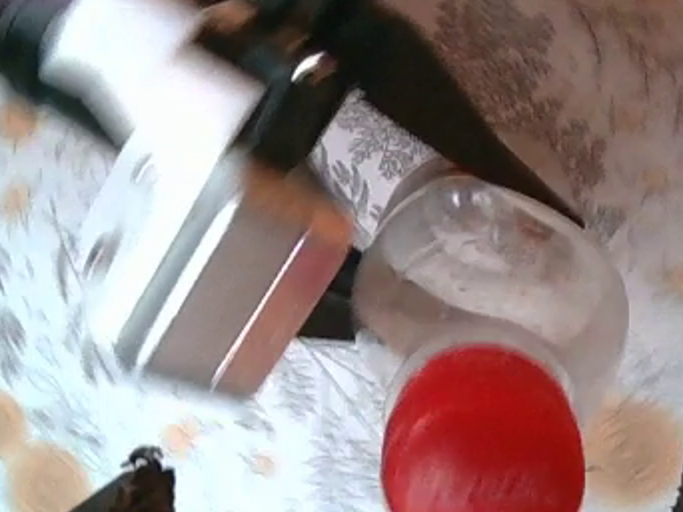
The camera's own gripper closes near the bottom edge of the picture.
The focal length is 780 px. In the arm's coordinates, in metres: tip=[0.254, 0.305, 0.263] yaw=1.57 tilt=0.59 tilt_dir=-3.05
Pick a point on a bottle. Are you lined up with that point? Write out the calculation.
Bottle: pixel (486, 301)
Where the gripper would land: (433, 483)
Gap right in the image: about 0.009 m
Gap up in the image: about 0.026 m
Image right, in the arm's axes = (cos(yaw), sin(yaw)) = (cos(1.57), sin(1.57)) = (0.001, 1.000)
Image up, in the arm's axes = (-sin(yaw), cos(yaw)) = (-1.000, 0.001)
Move = gap right * image right + gap up * image up = 0.009 * (0.001, 1.000) + 0.026 * (-1.000, 0.001) = (-0.026, 0.009) m
Goal = tip + move = (0.254, 0.305) + (-0.026, 0.009) = (0.228, 0.314) m
Distance to move = sqrt((-0.026)^2 + 0.009^2) = 0.028 m
Lined up (within 0.02 m)? 0.028 >= 0.02, so no
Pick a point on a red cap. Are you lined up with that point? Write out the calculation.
Red cap: pixel (482, 447)
Where the gripper would land: (433, 483)
Gap right in the image: about 0.007 m
Gap up in the image: about 0.005 m
Image right, in the arm's axes = (cos(yaw), sin(yaw)) = (cos(1.57), sin(1.57)) = (0.001, 1.000)
Image up, in the arm's axes = (-sin(yaw), cos(yaw)) = (-1.000, 0.001)
Move = gap right * image right + gap up * image up = 0.007 * (0.001, 1.000) + 0.005 * (-1.000, 0.001) = (-0.005, 0.007) m
Goal = tip + move = (0.254, 0.305) + (-0.005, 0.007) = (0.249, 0.312) m
Distance to move = sqrt((-0.005)^2 + 0.007^2) = 0.009 m
Lined up (within 0.02 m)? 0.009 < 0.02, so yes
